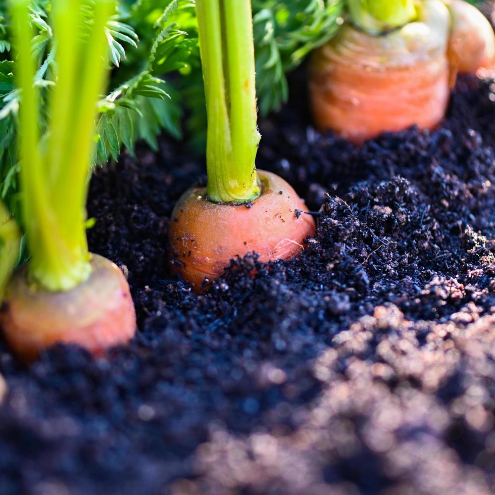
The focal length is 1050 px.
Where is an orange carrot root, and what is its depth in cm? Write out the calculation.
Location: (237, 230)
Endpoints: (171, 248), (306, 209)
Size in pixels = sqrt((306 - 171)**2 + (248 - 209)**2) = 141 px
True size ~ 3.7 cm
Depth = focal length * true size / size in pixels = 1050 * 3.7 / 141 = 27.6 cm
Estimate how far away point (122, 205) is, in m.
0.299
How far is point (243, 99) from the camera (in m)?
0.264
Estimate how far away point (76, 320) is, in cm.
24.0
